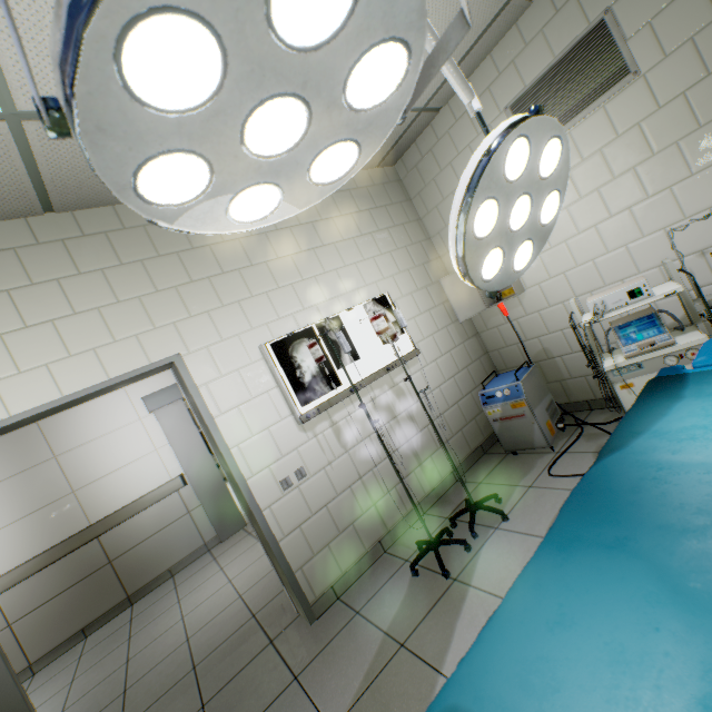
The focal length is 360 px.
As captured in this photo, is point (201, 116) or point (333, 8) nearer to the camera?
point (333, 8)

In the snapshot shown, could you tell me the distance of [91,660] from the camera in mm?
3617

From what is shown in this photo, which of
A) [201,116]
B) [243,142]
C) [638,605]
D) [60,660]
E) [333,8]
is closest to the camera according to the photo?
[333,8]

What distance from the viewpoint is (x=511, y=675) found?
679mm

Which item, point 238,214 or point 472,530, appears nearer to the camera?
point 238,214

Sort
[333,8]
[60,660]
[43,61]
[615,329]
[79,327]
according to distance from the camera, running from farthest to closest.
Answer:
[60,660] > [615,329] > [79,327] > [43,61] > [333,8]

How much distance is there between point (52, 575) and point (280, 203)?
5642 mm

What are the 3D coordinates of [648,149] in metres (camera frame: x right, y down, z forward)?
(2.05, -1.45, 2.50)

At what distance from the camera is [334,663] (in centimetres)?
209

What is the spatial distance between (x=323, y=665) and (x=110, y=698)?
2105 mm

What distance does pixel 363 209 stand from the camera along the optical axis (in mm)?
3738

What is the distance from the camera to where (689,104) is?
228 centimetres

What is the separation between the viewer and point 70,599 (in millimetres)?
4250

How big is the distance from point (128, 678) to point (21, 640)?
2128mm

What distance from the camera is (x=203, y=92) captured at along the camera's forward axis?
51 cm

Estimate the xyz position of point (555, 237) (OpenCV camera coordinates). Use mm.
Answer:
(1775, -1053, 3164)

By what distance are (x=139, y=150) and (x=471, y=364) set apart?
3.82 metres

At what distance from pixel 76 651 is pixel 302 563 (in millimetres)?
3577

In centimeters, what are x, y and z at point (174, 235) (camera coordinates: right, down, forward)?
(-138, -92, 271)

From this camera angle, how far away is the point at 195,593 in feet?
12.9

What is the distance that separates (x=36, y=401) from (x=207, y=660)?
7.43ft

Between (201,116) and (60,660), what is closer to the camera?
(201,116)

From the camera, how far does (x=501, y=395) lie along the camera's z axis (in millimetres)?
3199
